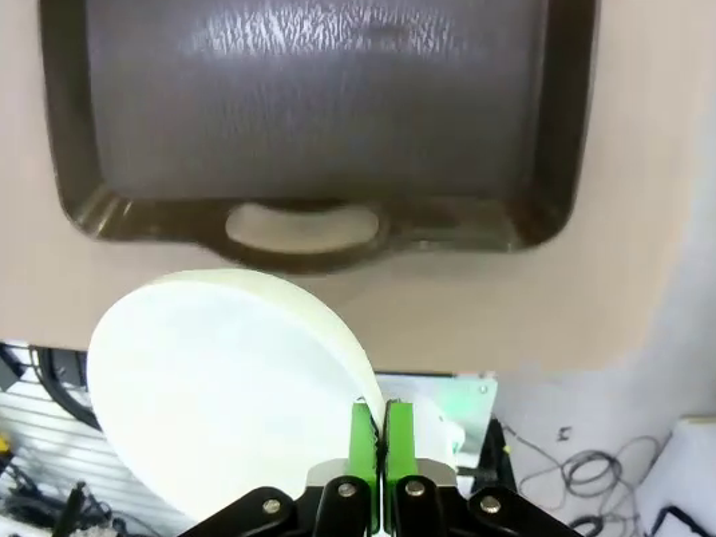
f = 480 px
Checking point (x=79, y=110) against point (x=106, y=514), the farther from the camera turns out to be point (x=106, y=514).
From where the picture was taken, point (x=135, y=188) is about 27.6 centimetres away.
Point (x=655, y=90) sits 23.9 centimetres from the camera.
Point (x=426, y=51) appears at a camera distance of 23.7 centimetres.
